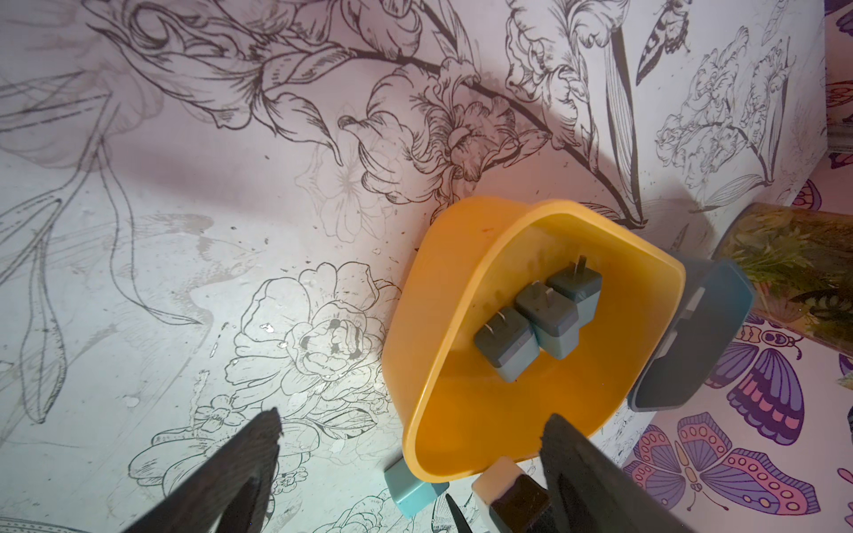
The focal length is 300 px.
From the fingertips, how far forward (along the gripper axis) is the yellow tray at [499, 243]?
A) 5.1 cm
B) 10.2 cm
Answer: A)
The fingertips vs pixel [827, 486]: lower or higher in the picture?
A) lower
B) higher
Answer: B)
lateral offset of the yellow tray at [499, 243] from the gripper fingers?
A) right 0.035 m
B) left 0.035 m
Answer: A)
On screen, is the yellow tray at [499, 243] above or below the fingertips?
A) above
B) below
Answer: A)
